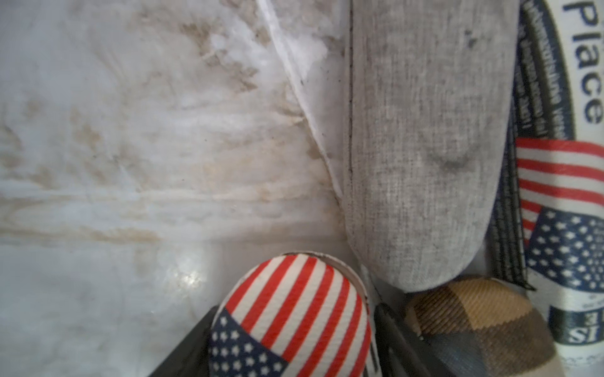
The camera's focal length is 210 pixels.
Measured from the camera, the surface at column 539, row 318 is 3 inches away.
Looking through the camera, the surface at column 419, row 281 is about 3 inches away.
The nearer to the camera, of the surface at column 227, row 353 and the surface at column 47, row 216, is the surface at column 227, row 353.
